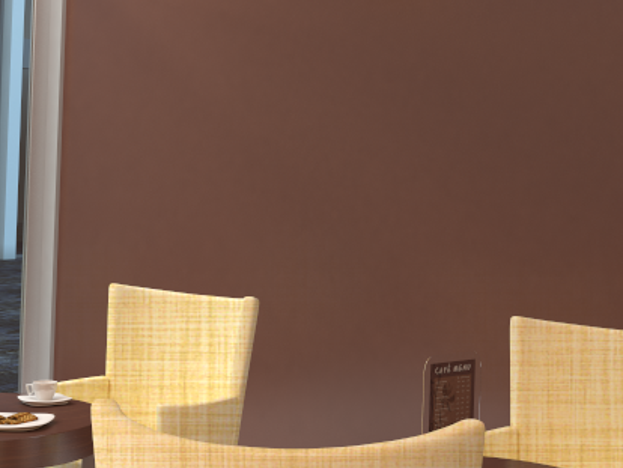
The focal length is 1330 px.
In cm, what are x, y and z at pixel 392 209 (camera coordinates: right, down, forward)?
(35, -10, 575)

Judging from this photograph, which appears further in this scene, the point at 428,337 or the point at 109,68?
the point at 109,68

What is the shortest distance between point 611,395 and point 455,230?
151 centimetres

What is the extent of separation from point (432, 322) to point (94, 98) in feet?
7.26

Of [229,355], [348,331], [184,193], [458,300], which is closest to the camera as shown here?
[229,355]

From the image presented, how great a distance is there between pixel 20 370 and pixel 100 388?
1902 mm

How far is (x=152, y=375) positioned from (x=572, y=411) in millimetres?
1697

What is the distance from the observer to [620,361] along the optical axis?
4165 mm

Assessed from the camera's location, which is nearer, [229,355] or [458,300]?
[229,355]

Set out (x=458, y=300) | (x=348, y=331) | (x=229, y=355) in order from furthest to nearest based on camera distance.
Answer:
(x=348, y=331) > (x=458, y=300) > (x=229, y=355)

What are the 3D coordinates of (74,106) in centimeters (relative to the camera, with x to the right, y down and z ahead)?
(-118, -65, 683)

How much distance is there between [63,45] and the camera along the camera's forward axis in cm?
685

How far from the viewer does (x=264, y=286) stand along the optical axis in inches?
243

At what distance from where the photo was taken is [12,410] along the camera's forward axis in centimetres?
435

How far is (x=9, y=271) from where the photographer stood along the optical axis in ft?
22.2

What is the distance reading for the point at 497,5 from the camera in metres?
5.40

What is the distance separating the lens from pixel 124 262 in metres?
6.65

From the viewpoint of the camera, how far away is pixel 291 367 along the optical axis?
609 centimetres

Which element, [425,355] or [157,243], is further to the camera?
[157,243]

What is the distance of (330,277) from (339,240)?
0.57ft

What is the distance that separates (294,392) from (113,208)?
4.48 ft

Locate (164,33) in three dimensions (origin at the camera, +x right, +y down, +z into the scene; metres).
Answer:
(-0.70, -0.97, 6.49)

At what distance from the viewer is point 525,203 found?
532 cm
